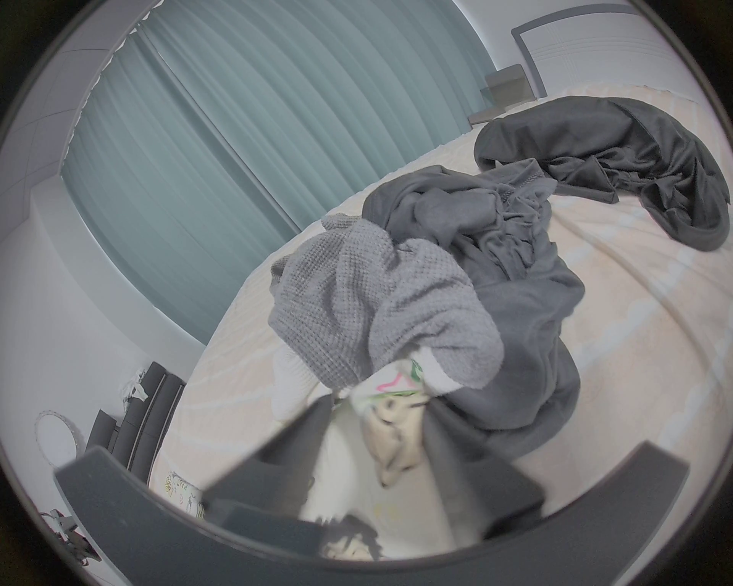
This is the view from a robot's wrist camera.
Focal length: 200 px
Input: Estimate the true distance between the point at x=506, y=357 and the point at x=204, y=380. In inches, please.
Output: 24.5
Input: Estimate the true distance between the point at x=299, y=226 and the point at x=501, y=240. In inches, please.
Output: 49.1
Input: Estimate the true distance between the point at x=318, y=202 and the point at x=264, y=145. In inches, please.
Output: 18.3
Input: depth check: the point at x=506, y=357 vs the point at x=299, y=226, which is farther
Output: point at x=299, y=226
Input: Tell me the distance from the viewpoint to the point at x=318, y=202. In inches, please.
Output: 43.8
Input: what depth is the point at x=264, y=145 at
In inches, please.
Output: 34.3
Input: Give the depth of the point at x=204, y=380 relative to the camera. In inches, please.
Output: 15.9
